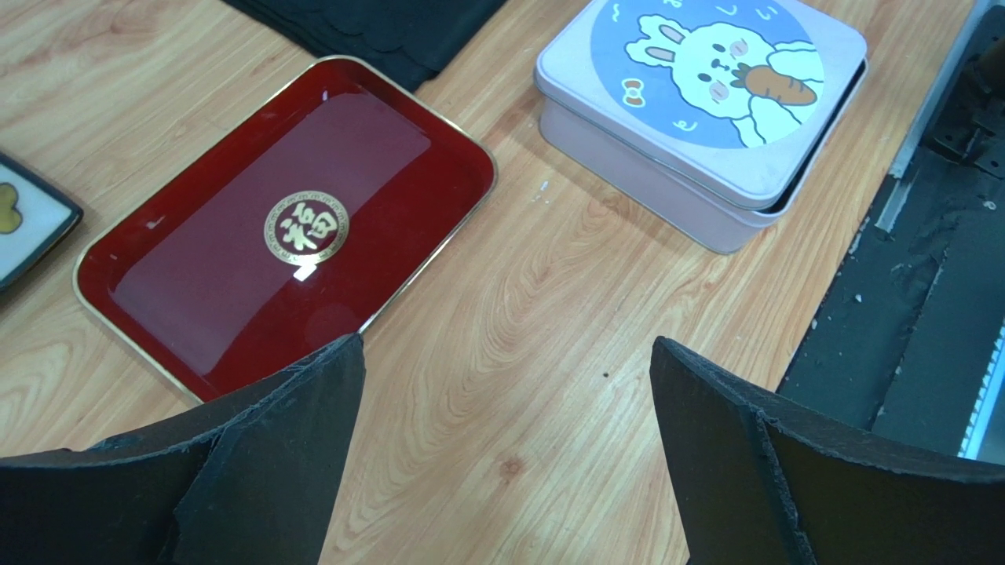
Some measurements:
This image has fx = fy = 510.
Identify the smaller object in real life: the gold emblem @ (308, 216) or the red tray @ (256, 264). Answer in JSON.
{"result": "gold emblem"}
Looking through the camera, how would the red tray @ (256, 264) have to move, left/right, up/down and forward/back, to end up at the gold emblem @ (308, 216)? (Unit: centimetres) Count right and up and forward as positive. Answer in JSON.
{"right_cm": 2.9, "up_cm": 3.3, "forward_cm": 1.5}
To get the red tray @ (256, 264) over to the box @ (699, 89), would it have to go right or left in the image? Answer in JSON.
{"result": "right"}
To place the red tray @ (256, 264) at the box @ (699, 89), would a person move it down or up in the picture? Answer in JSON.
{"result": "up"}
